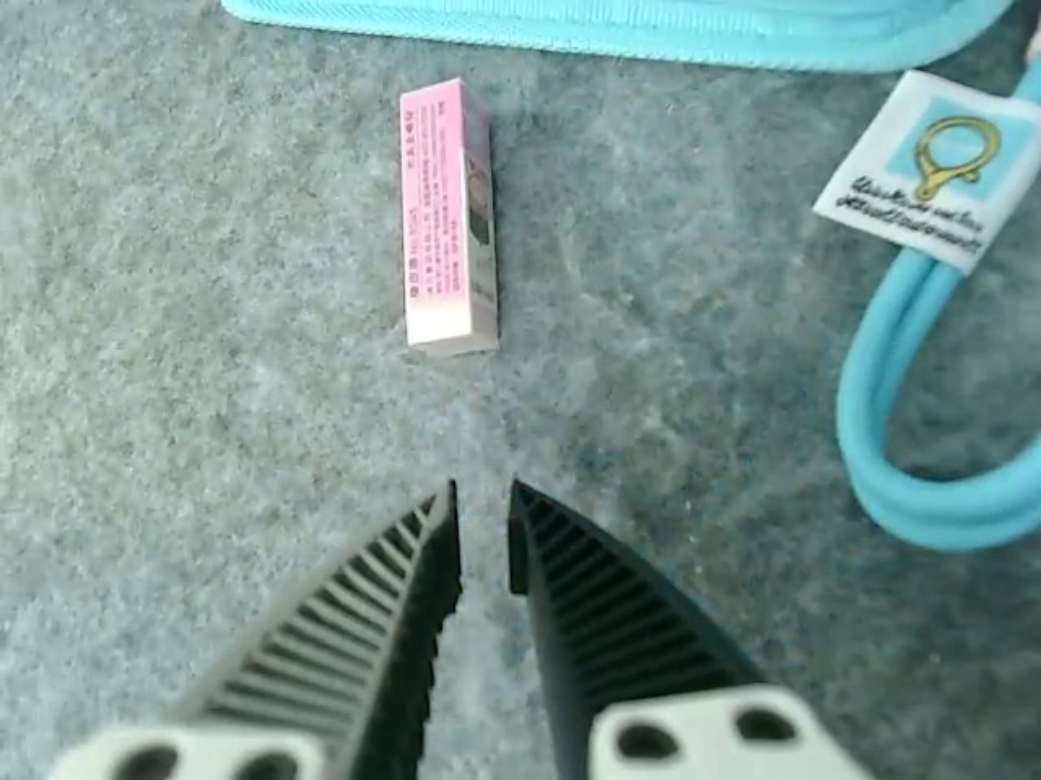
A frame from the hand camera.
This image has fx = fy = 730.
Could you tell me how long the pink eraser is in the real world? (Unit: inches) 2.2
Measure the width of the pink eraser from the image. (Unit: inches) 0.8
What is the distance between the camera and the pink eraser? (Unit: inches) 5.9
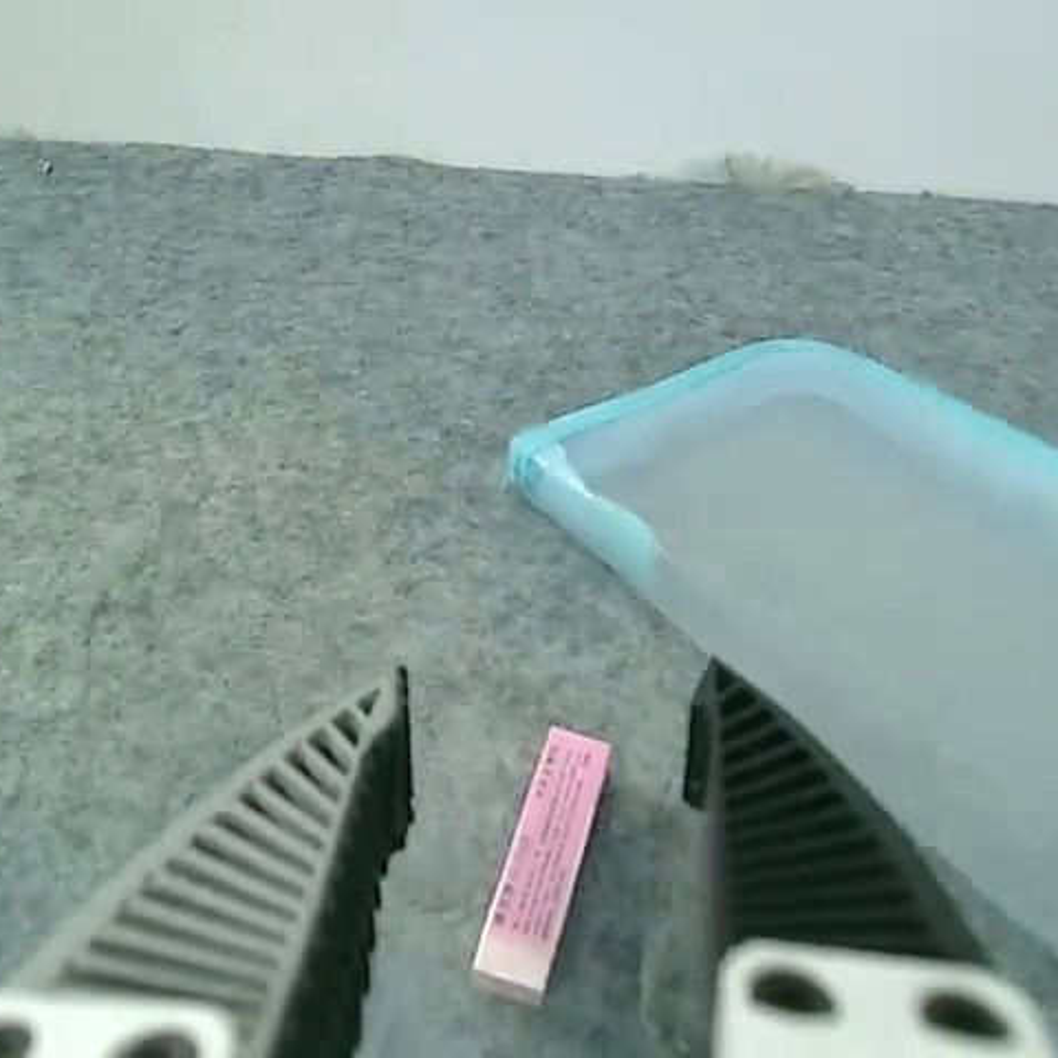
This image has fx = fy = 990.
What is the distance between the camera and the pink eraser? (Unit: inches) 8.2
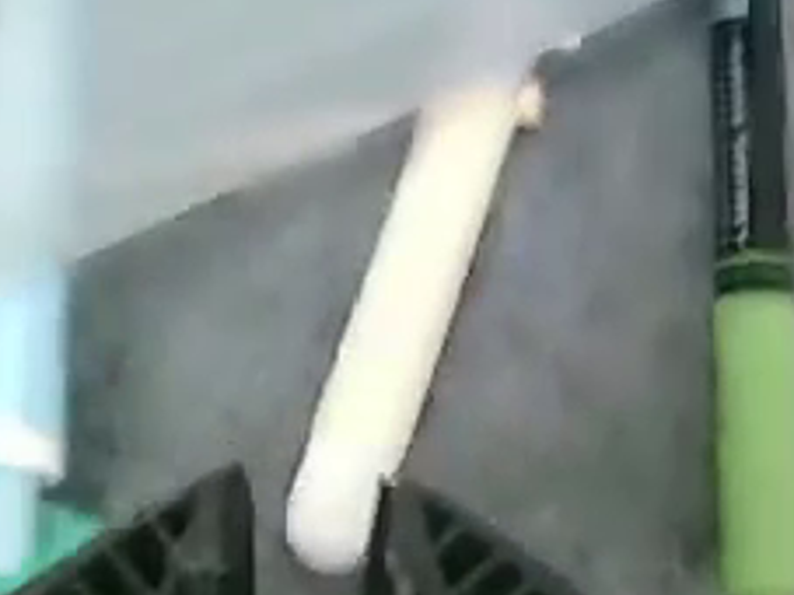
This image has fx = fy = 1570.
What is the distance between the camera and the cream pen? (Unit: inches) 7.8
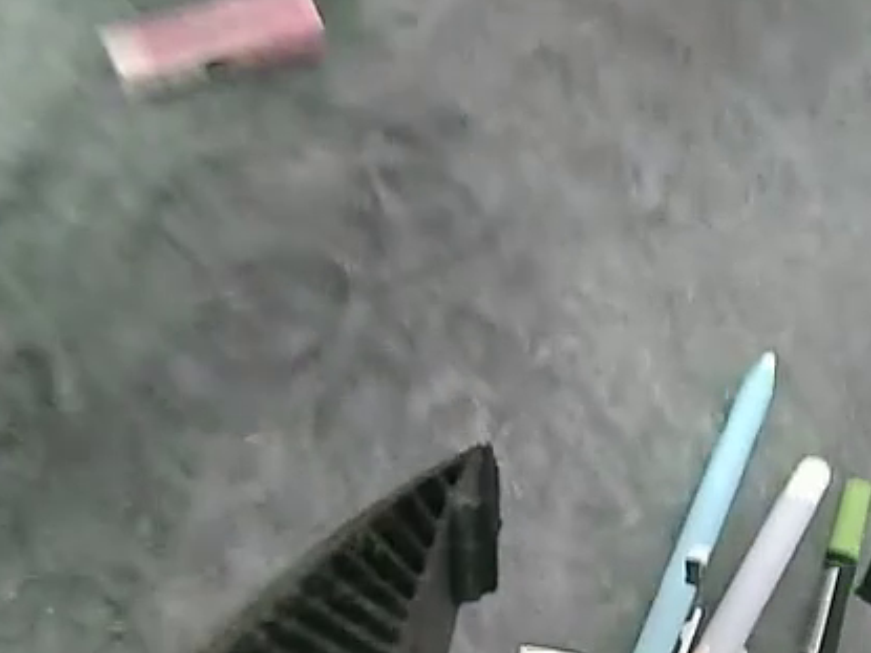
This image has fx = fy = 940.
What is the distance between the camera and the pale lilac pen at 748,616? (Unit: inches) 11.4
